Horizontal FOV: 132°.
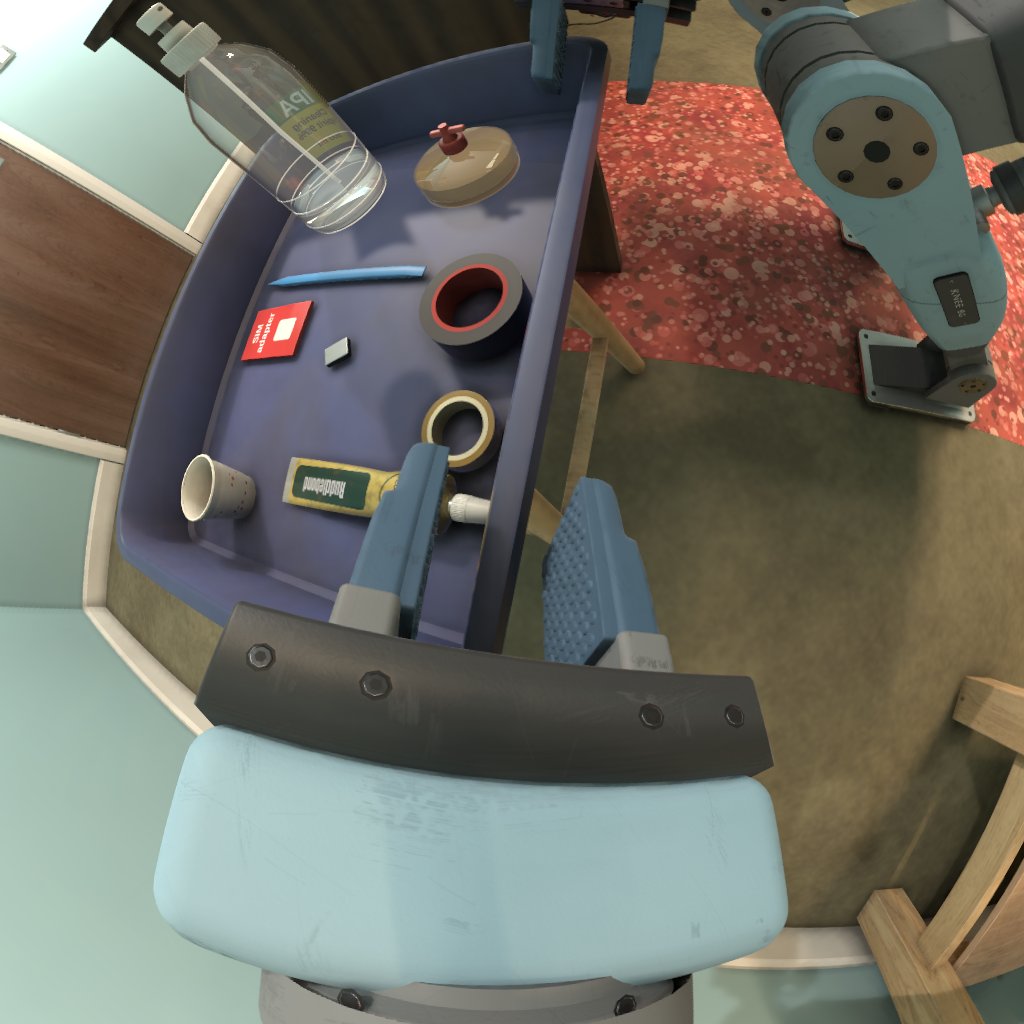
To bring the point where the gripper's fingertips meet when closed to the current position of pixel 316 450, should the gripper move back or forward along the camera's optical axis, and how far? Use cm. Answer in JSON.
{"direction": "forward", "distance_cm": 9.8}

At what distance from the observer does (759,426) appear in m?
0.564

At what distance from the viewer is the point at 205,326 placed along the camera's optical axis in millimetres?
248

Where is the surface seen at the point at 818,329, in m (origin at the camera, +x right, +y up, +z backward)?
(0.482, 0.287, -0.542)

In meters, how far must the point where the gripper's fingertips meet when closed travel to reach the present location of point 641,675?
0.072

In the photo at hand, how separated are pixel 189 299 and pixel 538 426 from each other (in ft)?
0.931

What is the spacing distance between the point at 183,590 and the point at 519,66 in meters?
0.358

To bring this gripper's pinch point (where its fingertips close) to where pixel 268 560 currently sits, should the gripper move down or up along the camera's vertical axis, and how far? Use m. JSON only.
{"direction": "down", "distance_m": 0.029}

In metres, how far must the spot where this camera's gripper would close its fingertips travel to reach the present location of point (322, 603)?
0.123

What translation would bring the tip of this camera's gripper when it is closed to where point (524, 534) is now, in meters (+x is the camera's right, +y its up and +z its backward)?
(0.007, -0.007, -0.002)

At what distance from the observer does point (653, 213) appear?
0.653 metres

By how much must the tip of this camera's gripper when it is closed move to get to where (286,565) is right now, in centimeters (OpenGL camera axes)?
(-12.4, -3.0, -9.6)

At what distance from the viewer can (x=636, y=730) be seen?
0.203ft

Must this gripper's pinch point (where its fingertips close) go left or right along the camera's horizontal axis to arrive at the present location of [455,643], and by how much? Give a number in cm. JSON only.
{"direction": "left", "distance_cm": 2.1}

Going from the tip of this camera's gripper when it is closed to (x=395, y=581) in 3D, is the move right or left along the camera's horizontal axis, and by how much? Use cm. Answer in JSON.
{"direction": "left", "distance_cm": 1.8}

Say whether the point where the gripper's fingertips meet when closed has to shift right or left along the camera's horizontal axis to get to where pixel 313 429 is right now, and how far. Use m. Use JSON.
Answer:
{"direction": "left", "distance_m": 0.110}

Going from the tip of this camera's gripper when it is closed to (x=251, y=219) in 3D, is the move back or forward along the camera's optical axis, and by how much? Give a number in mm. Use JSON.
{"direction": "forward", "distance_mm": 121}

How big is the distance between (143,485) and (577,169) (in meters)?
0.312

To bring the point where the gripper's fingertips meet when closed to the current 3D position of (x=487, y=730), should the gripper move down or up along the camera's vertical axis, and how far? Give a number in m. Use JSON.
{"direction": "down", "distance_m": 0.031}

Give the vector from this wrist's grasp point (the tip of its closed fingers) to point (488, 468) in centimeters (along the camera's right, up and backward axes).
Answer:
(-0.7, 1.9, -6.3)
